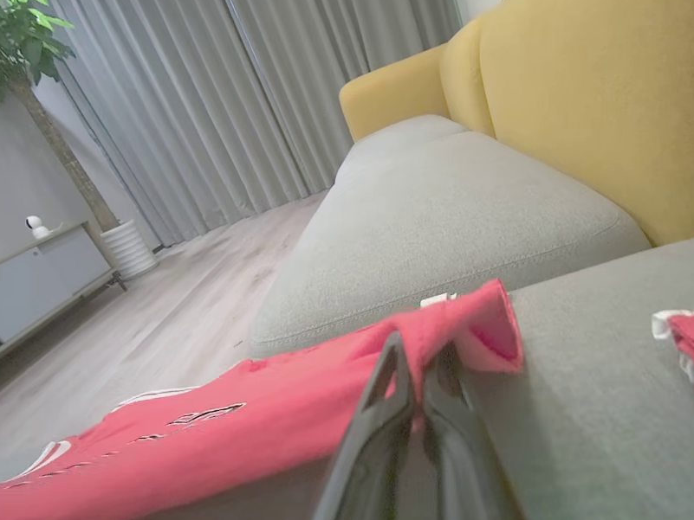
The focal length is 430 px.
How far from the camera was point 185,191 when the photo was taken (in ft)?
12.791

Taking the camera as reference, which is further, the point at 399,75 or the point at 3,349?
the point at 399,75

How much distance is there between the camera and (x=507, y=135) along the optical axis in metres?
1.224

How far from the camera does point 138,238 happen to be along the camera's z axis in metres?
3.313

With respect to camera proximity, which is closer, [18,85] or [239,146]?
[18,85]

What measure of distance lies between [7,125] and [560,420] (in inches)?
146.82

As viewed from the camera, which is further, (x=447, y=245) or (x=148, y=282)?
(x=148, y=282)

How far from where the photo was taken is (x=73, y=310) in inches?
120.80

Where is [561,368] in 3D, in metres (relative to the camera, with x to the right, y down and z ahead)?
(0.126, 0.063, 0.231)

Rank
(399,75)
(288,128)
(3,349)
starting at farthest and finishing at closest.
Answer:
1. (288,128)
2. (399,75)
3. (3,349)

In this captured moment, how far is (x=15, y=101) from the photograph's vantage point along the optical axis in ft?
10.440

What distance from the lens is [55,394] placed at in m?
1.722

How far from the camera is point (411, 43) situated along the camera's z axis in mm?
3266

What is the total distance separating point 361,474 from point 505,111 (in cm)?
124.2

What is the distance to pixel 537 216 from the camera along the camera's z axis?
527 mm

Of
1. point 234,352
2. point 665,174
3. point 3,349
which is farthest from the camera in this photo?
point 3,349

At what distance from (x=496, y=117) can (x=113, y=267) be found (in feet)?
8.575

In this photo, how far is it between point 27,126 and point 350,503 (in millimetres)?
3871

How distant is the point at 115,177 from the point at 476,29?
332.7cm

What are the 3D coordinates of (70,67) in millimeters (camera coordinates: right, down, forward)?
(-2051, -1436, 3657)

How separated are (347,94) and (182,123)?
1651mm

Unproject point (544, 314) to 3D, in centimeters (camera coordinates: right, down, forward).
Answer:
(14.4, 3.9, 29.3)

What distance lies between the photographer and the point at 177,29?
346.9cm
